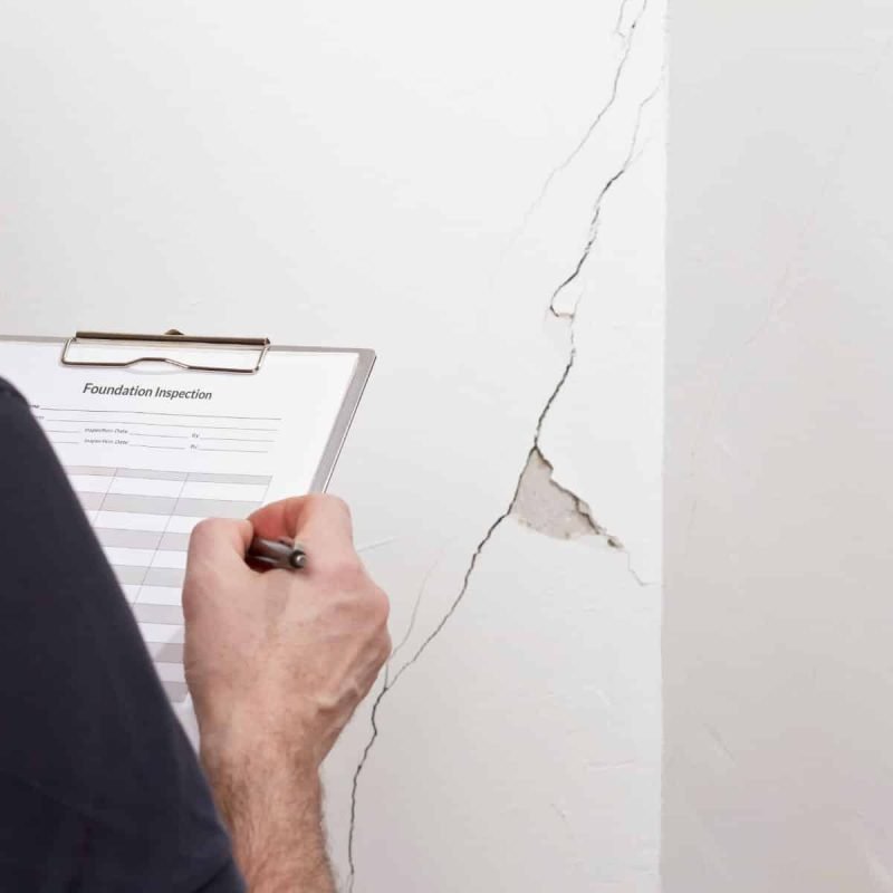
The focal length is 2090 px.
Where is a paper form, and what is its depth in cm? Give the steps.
Pixel: (176, 458)
Edges: (71, 482), (337, 418)
Apparent span = √((337 - 71)² + (482 - 418)²) = 274 px
Real span ≈ 16.0 cm
Depth = focal length · real span / apparent span = 2090 · 16.0 / 274 = 122.0 cm
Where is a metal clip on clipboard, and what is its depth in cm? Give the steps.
Pixel: (162, 343)
Edges: (65, 348), (269, 351)
Apparent span = √((269 - 65)² + (351 - 348)²) = 204 px
Real span ≈ 12.4 cm
Depth = focal length · real span / apparent span = 2090 · 12.4 / 204 = 127.0 cm
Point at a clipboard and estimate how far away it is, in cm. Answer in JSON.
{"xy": [218, 346], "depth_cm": 127.2}
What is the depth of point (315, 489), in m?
1.198
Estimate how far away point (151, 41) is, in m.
1.527
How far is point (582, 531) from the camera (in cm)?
150.1
